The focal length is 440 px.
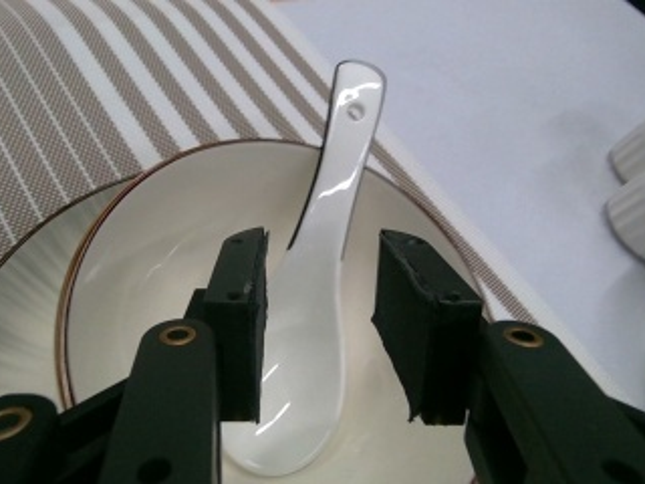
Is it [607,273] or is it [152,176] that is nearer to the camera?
[152,176]

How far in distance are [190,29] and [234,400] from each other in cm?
25.6

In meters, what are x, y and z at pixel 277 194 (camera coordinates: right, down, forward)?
(-0.016, -0.016, 0.150)

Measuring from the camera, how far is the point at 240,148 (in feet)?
0.434

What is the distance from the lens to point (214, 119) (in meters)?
0.233

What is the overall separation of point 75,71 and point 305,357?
189mm

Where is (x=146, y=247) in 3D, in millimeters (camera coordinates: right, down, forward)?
(-54, 2, 130)

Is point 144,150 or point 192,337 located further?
point 144,150

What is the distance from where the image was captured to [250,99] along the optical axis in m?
0.251

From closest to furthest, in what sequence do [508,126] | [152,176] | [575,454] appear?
[575,454]
[152,176]
[508,126]

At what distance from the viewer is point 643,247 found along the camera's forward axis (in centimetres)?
28.8

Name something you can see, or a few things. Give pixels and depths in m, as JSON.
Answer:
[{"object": "glossy white ceramic spoon", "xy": [315, 303], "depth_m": 0.155}, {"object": "gold-rimmed bowl", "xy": [162, 251], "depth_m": 0.139}]

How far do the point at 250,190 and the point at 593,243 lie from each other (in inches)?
9.60

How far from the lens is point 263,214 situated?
0.155 metres

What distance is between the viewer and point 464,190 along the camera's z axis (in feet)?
0.900

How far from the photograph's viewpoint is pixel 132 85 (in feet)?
0.739

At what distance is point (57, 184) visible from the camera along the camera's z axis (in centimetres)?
18.2

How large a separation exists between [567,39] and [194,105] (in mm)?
392
